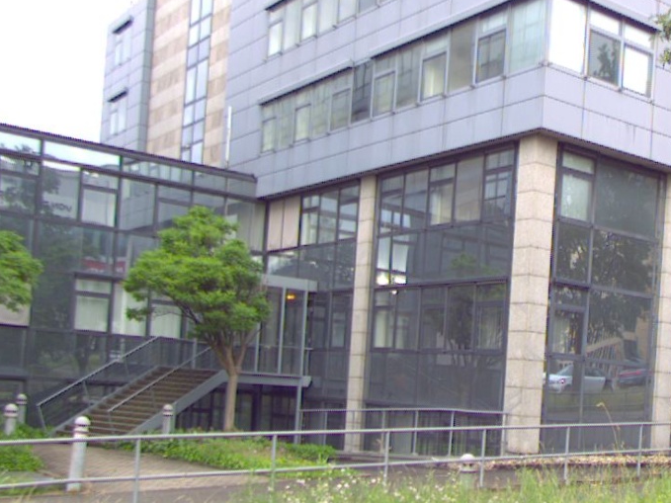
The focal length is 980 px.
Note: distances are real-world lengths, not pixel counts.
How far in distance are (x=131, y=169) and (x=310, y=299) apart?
7.22 m

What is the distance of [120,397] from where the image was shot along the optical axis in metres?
30.1

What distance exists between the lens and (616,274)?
83.3ft

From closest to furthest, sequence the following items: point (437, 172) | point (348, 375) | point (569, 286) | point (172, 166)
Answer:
point (569, 286)
point (437, 172)
point (348, 375)
point (172, 166)

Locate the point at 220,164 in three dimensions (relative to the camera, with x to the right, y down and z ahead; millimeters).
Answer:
(-4299, -3152, 39541)

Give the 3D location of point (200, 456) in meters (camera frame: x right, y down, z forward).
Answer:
(-3.14, 4.64, 23.28)

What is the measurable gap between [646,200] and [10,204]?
23031 millimetres

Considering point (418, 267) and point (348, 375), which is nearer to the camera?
point (418, 267)

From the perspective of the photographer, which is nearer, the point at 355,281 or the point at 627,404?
the point at 627,404

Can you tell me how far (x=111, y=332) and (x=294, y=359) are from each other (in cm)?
680

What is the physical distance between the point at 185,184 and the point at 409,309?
9.59 meters

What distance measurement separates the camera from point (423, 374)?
2718 centimetres

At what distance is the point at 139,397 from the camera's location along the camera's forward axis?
30.0 metres

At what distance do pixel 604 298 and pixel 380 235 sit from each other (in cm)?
763

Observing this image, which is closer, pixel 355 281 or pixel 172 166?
pixel 355 281

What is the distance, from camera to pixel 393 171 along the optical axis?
29725 millimetres

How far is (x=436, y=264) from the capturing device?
2739 centimetres

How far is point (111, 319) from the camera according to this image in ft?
110

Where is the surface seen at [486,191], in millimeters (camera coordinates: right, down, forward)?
(3997, -1534, 25805)

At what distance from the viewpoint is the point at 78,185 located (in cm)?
3341

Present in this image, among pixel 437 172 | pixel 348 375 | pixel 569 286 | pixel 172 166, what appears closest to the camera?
pixel 569 286

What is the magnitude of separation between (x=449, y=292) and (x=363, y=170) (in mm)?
5649

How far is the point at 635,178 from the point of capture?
26.0 meters
